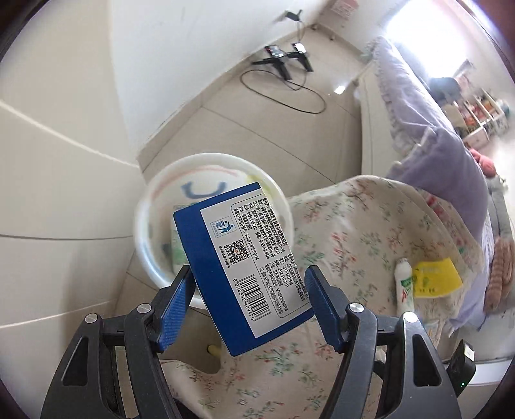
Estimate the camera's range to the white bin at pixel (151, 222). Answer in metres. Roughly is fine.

0.24 metres

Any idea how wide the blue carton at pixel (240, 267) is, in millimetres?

58 millimetres

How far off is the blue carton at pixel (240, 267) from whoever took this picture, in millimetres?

107 millimetres

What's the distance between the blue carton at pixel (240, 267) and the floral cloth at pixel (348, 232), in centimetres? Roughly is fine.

22 centimetres

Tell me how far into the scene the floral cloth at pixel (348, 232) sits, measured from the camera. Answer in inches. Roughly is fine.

10 inches

